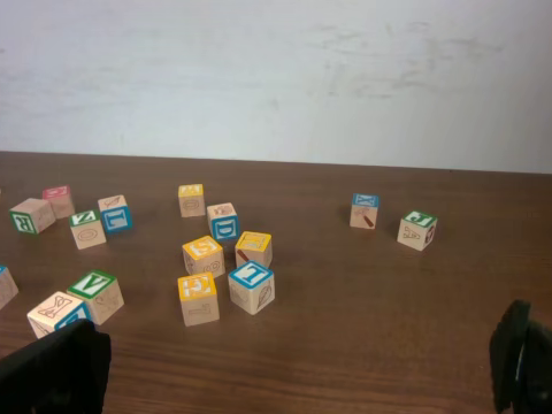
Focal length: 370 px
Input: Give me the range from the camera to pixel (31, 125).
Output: 66.4 centimetres.
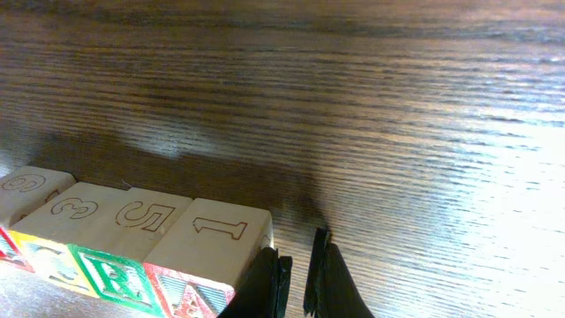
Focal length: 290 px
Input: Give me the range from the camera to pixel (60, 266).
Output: 10.4 centimetres.
